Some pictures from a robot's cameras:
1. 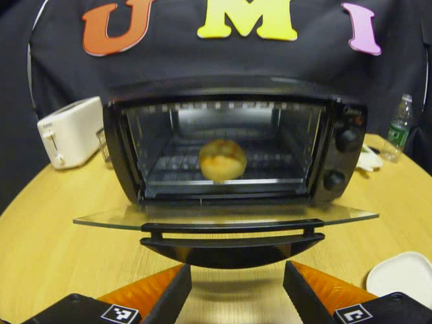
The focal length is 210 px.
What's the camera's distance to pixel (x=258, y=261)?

About 11.6 cm

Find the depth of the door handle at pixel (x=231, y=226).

About 13.1 cm

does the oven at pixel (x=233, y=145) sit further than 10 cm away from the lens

Yes

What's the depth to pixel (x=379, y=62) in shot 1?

About 52.4 cm

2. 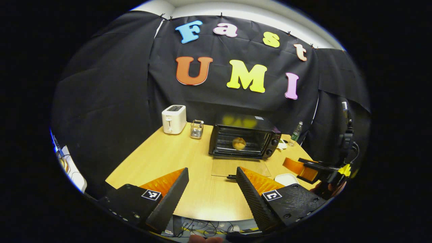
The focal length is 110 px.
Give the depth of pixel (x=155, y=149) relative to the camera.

About 47.6 cm

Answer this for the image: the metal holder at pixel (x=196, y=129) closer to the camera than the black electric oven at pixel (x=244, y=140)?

No

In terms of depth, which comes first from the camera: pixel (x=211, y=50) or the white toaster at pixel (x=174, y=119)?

The white toaster at pixel (x=174, y=119)

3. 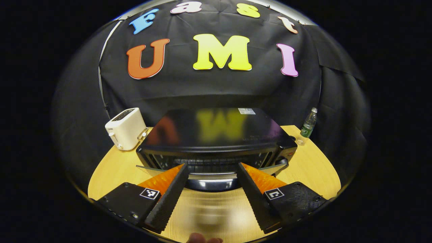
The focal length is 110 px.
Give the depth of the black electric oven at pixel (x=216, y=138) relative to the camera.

About 18.9 cm

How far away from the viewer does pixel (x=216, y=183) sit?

About 24.0 cm

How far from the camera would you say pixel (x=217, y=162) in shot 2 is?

About 46.3 cm

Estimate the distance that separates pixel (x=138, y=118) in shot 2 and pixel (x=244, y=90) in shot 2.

About 92.3 cm

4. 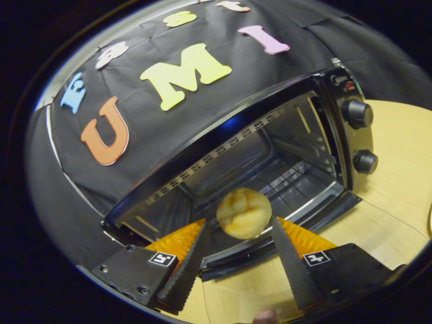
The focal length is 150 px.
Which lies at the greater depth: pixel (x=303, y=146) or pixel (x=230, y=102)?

Pixel (x=230, y=102)

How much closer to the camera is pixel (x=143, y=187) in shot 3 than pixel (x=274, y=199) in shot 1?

20.4 cm

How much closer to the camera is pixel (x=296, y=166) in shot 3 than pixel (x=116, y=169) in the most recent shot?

28.6 cm

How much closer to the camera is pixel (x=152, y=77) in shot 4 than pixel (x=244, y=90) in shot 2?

29.1 cm

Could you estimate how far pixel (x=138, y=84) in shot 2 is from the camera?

About 62.9 cm

